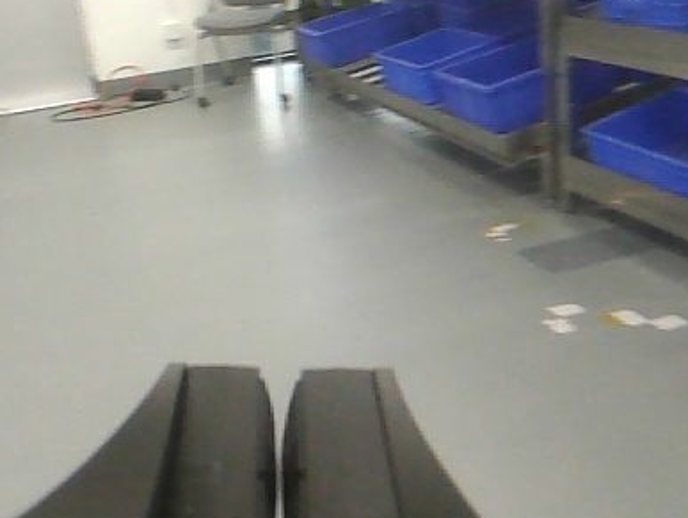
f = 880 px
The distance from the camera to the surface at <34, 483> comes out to 1.64 m.
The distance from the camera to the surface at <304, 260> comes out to 2.49 m.
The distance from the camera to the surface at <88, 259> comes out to 2.63 m.
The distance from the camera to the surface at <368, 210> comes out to 2.81 m.
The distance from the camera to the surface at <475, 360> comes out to 1.94 m.
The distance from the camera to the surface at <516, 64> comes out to 3.13 m.
